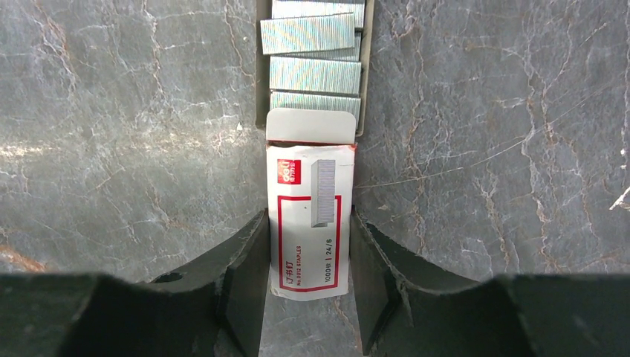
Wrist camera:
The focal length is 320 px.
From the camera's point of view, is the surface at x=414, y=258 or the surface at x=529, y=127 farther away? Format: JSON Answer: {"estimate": "surface at x=529, y=127"}
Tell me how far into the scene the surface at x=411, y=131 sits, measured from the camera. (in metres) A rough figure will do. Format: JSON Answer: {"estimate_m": 0.14}
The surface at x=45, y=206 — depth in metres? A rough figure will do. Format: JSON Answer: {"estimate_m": 0.15}
